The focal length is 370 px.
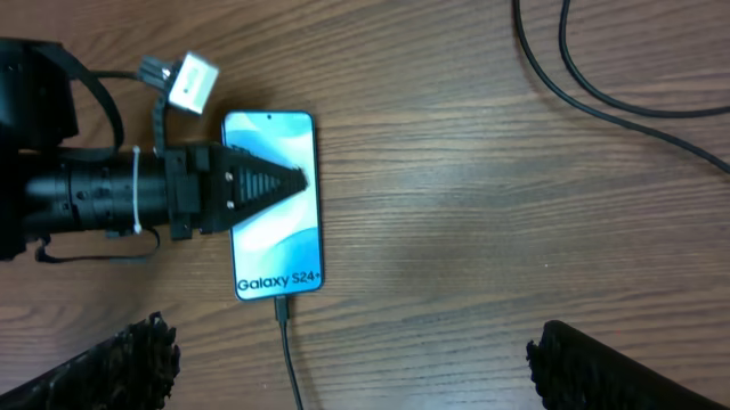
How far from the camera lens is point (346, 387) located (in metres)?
0.33

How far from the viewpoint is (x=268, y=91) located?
347mm

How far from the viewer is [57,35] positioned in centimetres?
39.6

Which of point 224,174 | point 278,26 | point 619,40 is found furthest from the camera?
point 278,26

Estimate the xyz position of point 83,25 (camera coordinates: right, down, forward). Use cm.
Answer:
(-29.5, -18.9, 39.0)

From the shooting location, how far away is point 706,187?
27.5 cm

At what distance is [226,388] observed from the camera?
35.4 cm

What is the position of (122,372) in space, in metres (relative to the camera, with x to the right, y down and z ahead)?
(-0.048, 0.034, 0.073)

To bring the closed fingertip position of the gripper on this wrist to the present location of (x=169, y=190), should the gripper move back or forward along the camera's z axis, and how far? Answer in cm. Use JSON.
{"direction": "forward", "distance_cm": 14.9}

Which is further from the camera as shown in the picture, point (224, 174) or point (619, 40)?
point (619, 40)

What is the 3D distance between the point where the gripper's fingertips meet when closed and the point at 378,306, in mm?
238

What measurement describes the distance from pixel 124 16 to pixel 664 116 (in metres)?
0.50

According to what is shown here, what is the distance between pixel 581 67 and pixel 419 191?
16.2 centimetres

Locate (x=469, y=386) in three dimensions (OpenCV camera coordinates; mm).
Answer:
(91, 155, 309)

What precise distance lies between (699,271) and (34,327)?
63.1 cm

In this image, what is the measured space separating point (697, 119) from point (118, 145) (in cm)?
42.9

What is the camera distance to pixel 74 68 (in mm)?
223

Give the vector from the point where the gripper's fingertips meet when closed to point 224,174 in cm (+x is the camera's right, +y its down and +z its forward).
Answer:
(-9.9, -5.5, 17.1)

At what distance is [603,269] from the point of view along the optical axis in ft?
0.95

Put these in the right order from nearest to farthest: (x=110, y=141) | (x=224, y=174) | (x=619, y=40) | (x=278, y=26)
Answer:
1. (x=224, y=174)
2. (x=619, y=40)
3. (x=278, y=26)
4. (x=110, y=141)

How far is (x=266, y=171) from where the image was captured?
0.28 metres

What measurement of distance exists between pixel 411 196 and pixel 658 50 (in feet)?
0.72

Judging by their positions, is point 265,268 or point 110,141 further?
point 110,141

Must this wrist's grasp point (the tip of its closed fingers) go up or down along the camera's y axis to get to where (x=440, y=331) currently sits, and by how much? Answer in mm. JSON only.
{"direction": "down", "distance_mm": 75}

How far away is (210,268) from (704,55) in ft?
1.47

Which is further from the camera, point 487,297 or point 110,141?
point 110,141

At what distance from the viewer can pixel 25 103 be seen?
0.20 m
